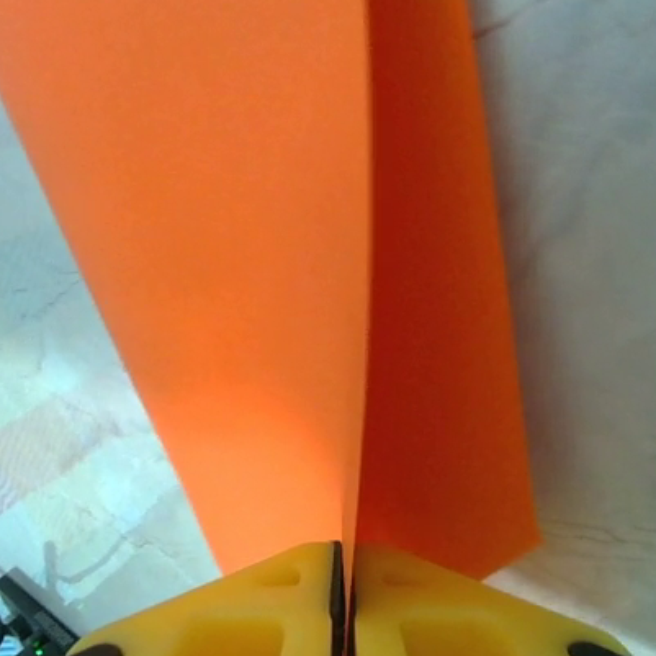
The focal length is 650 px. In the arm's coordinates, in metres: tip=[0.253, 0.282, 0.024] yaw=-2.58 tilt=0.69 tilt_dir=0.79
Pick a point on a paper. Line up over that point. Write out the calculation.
Paper: pixel (224, 216)
Spot straight below the gripper: (372, 542)
Gap right in the picture ≈ -0.032 m
Gap up in the picture ≈ 0.043 m
Picture right, in the arm's axes = (cos(yaw), sin(yaw)) = (cos(-2.58), sin(-2.58)) = (-0.846, -0.533)
Picture up, in the arm's axes = (-sin(yaw), cos(yaw)) = (0.533, -0.846)
Move = gap right * picture right + gap up * picture up = -0.032 * (-0.846, -0.533) + 0.043 * (0.533, -0.846) = (0.050, -0.019) m
Goal = tip + move = (0.253, 0.282) + (0.050, -0.019) = (0.303, 0.263) m
Length of the move = sqrt(0.050^2 + (-0.019)^2) = 0.053 m
Lined up already (within 0.02 m)? 0.053 >= 0.02, so no
